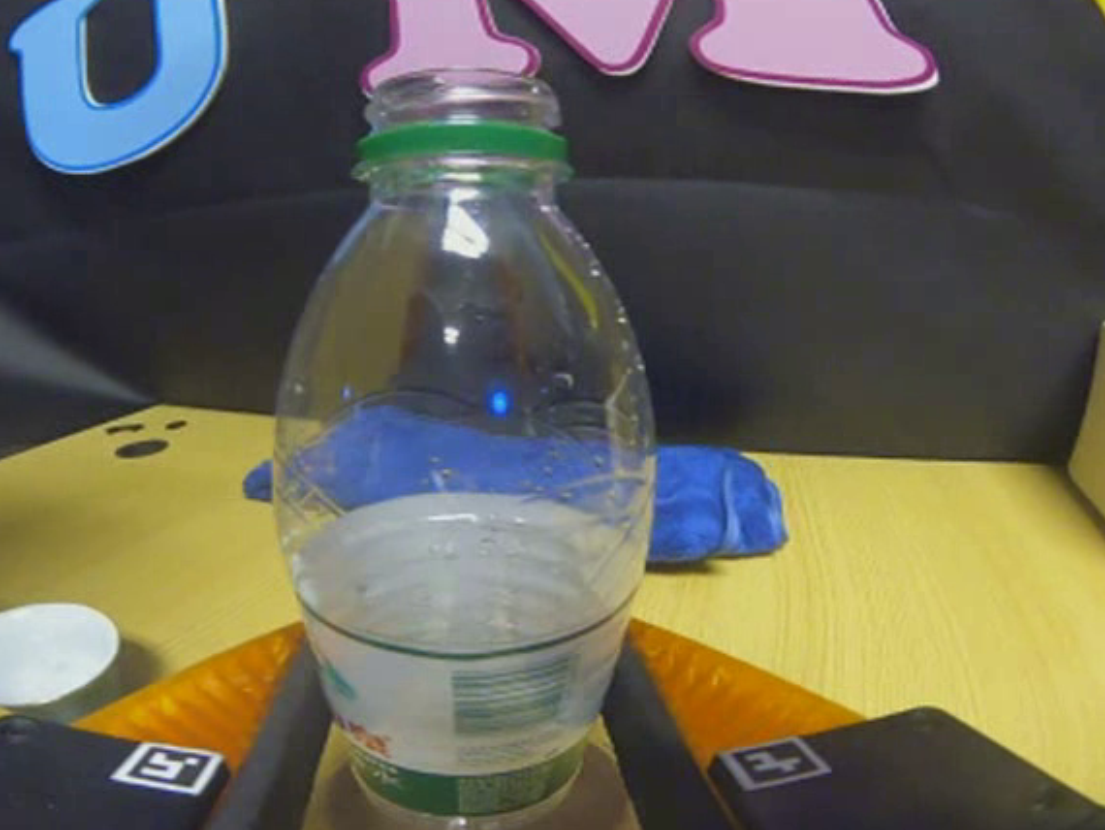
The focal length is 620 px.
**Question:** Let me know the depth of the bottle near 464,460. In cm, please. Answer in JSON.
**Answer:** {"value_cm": 8.5}

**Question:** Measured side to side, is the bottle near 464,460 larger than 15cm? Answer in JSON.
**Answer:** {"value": false}

